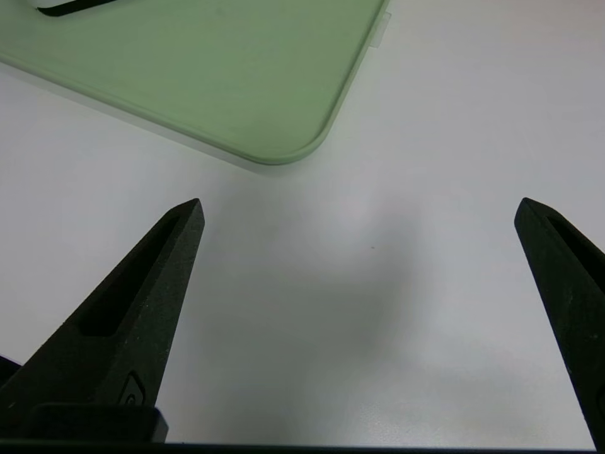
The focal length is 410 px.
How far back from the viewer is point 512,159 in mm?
239

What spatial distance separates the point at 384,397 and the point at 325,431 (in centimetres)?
3.3

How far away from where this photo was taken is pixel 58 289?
8.56 inches

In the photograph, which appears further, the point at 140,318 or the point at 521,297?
the point at 521,297

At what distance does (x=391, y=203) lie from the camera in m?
0.23

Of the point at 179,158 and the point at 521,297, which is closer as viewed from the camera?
the point at 521,297

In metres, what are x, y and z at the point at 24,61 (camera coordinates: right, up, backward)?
(-0.170, 0.102, -0.258)

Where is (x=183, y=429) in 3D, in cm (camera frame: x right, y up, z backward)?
(-5.6, -9.6, -19.6)

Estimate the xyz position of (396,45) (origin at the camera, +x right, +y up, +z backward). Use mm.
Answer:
(62, 119, -265)

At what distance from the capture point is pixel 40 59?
259 mm

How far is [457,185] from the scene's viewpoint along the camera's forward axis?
0.769ft

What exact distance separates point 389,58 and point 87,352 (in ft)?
0.82

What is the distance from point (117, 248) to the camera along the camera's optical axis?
0.22 metres

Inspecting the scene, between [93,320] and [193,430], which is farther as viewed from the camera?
[193,430]

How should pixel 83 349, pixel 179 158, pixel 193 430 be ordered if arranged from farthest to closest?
pixel 179 158 > pixel 193 430 > pixel 83 349

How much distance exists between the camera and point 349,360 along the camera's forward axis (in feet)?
0.67

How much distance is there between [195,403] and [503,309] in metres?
0.17

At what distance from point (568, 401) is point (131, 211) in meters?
0.25

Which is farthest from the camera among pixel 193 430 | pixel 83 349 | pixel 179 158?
pixel 179 158

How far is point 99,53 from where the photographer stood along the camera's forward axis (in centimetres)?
26.0

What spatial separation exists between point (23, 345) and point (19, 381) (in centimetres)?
17.6

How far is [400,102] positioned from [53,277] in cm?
22.0

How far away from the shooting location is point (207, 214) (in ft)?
0.75
